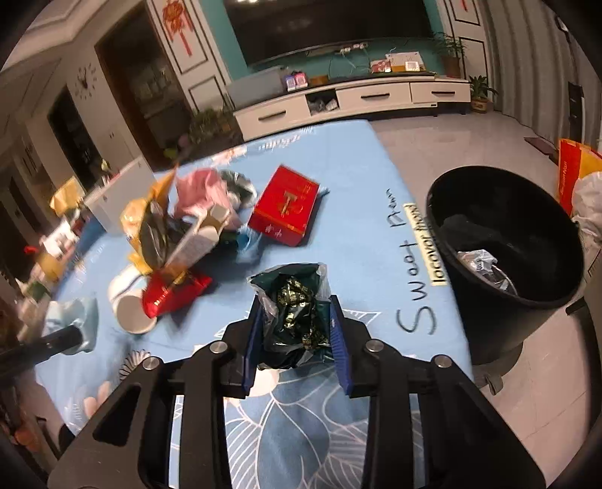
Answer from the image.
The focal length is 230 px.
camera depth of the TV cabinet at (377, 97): 1.45m
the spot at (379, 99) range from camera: 1.46m
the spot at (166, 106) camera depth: 2.65m
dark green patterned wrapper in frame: yes
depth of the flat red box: 0.24m
